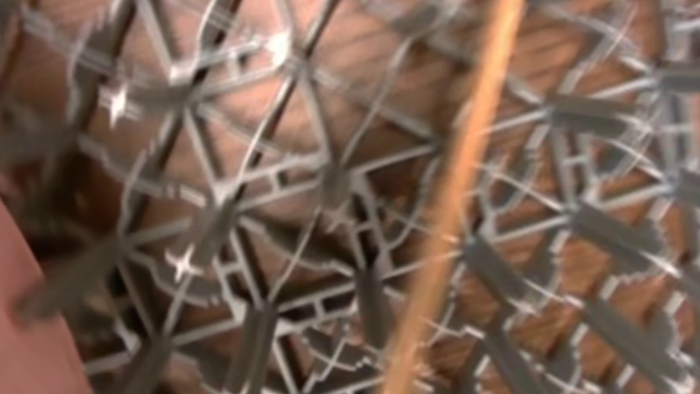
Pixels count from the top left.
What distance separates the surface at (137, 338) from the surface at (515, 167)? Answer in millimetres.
198 mm.
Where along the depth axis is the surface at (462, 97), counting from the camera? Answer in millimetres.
261 mm.
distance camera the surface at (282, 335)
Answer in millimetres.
281 mm.
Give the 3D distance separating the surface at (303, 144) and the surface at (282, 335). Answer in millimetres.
95 mm.
